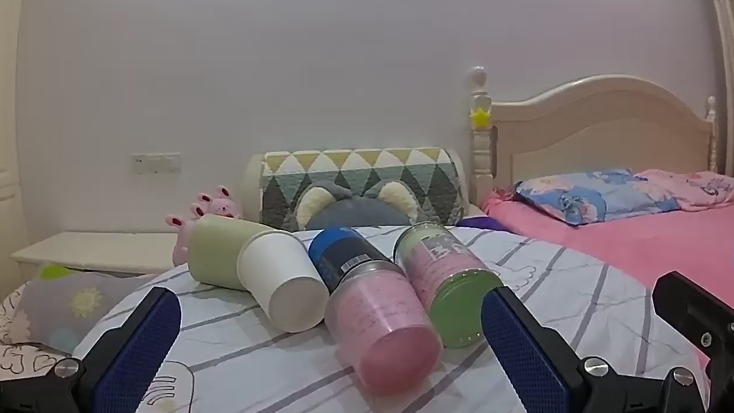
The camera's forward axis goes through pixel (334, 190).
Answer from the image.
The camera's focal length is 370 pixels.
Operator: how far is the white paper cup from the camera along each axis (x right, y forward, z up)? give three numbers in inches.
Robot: (-1.7, 11.3, -2.7)
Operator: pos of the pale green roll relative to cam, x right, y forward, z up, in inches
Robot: (-4.5, 14.1, -2.2)
